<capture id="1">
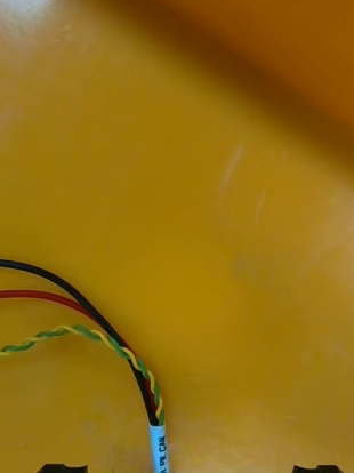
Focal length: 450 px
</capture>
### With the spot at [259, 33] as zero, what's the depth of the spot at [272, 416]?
By about 0.03 m.

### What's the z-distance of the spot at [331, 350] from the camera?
Close to 0.13 m.

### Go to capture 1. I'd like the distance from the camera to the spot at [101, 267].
Approximately 0.12 m.

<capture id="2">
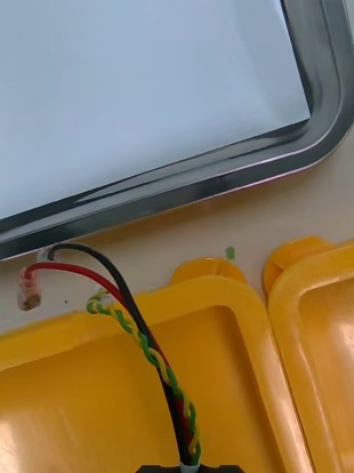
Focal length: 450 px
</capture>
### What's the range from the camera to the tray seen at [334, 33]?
0.22 m or so.

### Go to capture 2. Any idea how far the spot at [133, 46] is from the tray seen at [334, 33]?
They're about 0.11 m apart.

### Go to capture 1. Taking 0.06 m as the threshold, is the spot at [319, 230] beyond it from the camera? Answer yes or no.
yes

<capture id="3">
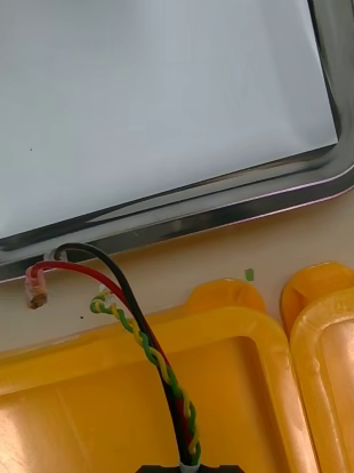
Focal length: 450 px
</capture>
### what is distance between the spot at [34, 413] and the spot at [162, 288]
Just about 0.13 m.

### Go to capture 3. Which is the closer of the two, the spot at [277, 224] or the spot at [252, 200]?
That's the spot at [252, 200].

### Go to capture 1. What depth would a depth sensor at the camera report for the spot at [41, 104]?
Maybe 0.11 m.

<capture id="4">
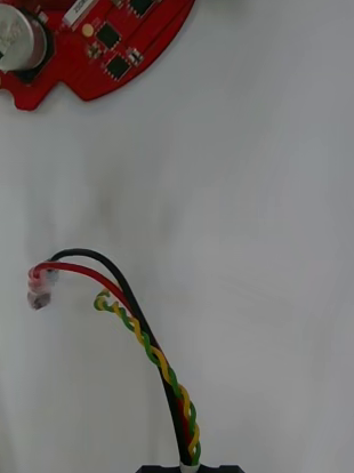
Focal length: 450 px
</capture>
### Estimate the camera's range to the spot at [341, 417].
Depth: 0.16 m.

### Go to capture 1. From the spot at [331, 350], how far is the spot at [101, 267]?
About 0.07 m apart.

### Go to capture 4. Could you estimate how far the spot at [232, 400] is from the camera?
Roughly 0.17 m from the viewpoint.

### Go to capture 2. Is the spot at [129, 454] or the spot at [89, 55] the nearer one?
The spot at [89, 55] is in front.

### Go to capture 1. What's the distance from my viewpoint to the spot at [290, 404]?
I'd say 0.13 m.

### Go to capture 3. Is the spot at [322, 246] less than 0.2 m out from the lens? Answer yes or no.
no

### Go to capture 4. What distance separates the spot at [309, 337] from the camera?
Approximately 0.16 m.

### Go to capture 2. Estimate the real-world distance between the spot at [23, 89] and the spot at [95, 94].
It's about 0.04 m.

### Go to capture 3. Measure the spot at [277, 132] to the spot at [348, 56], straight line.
I'd say 0.05 m.

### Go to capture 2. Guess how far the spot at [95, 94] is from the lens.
The spot at [95, 94] sits about 0.26 m away.

